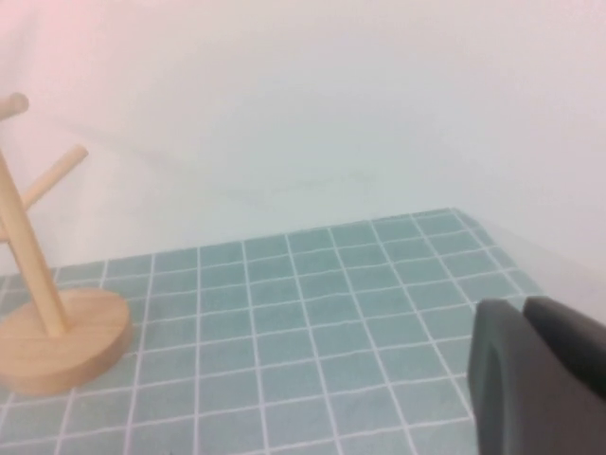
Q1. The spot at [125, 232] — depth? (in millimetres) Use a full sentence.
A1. The estimated depth of the spot at [125, 232] from the camera is 532 millimetres.

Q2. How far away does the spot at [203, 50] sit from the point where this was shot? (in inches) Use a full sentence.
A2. The range from the camera to the spot at [203, 50] is 18.5 inches.

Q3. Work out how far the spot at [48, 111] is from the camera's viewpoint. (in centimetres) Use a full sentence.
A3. The camera sees the spot at [48, 111] at a depth of 48.1 centimetres.

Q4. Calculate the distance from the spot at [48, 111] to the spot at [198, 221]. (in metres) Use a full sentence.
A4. A straight line from the spot at [48, 111] to the spot at [198, 221] would be 0.156 metres long.

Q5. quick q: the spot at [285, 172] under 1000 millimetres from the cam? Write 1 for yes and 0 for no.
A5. 1

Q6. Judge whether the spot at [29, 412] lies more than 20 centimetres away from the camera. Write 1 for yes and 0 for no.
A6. 1

